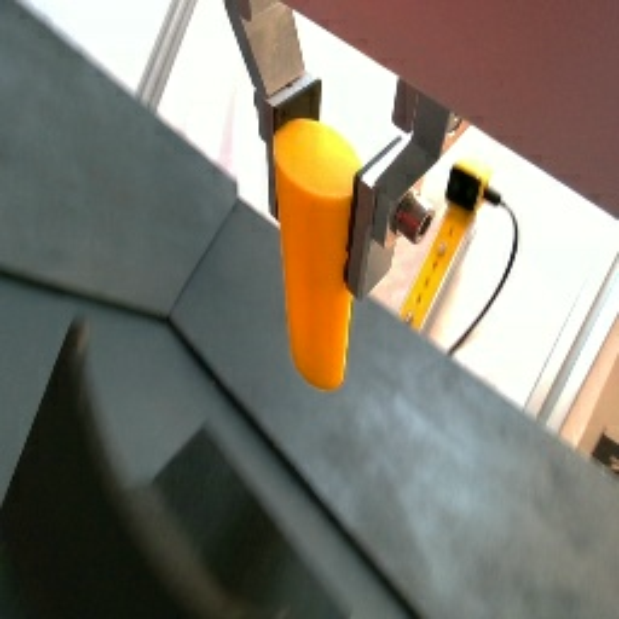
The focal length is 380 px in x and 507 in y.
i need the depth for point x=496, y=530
311 millimeters
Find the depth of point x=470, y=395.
389 millimeters
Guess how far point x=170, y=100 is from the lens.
910 millimeters
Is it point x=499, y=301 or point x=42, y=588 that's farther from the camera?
Point x=499, y=301
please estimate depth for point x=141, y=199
443 millimeters
